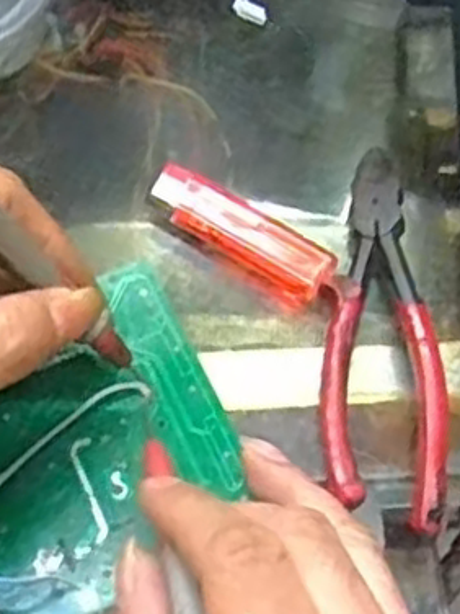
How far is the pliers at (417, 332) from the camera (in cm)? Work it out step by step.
Edge pixels: (361, 158), (361, 503)
Physical size across the view ≈ 12.8 cm
Size in pixels = 503 - 158 = 345 px
Focal length ≈ 1000 px
Distance from the camera = focal length · physical size / size in pixels = 1000 · 12.8 / 345 = 37.1 cm
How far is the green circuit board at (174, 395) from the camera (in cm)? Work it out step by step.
Edge pixels: (117, 268), (233, 500)
Physical size across the view ≈ 9.2 cm
Size in pixels = √((233 - 117)² + (500 - 268)²) = 259 px
Distance from the camera = focal length · physical size / size in pixels = 1000 · 9.2 / 259 = 35.5 cm
